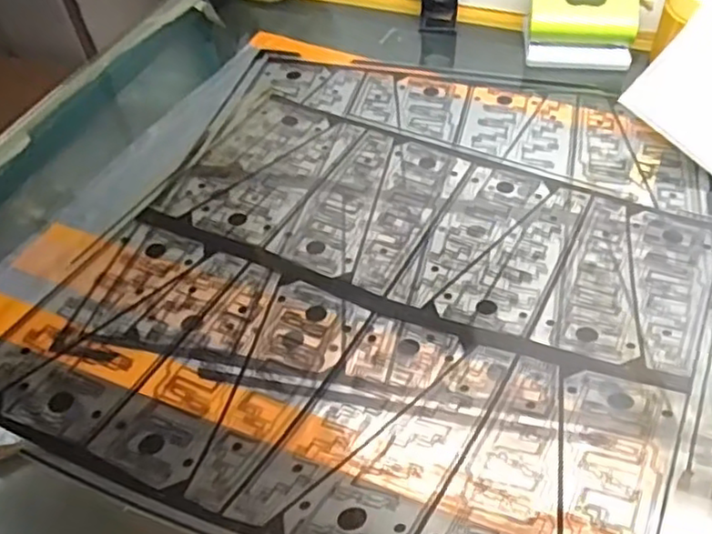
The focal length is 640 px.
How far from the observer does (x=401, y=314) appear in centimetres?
41.5

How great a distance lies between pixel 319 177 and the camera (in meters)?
0.515

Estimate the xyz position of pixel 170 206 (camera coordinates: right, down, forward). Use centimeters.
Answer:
(-13.4, -4.5, 50.3)

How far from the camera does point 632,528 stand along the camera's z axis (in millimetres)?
260

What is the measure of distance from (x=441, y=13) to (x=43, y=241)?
1.451ft

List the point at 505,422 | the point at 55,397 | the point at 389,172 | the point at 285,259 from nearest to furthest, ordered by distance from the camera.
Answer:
the point at 505,422, the point at 55,397, the point at 285,259, the point at 389,172

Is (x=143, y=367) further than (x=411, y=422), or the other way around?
(x=143, y=367)

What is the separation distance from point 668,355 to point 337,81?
0.390 metres

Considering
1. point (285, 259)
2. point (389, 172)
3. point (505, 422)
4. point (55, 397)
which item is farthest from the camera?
point (389, 172)

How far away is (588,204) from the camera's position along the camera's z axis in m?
0.469

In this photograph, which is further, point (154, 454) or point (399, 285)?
point (399, 285)

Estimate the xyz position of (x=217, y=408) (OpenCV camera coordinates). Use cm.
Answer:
(-7.7, 8.1, 38.0)

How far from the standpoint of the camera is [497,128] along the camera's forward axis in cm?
54.1

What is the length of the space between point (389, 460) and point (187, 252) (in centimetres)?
22.3

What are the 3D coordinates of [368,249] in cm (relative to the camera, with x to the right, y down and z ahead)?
(1.1, -1.2, 45.6)

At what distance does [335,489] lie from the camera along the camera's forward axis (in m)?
0.316

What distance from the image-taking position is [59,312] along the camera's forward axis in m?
0.441

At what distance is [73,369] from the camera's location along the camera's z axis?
16.21 inches

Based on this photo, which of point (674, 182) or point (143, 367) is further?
point (674, 182)

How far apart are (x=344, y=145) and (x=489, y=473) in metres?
0.318

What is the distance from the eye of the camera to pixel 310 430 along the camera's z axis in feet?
1.164

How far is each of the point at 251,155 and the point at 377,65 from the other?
173mm

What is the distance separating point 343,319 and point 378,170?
15.2 cm
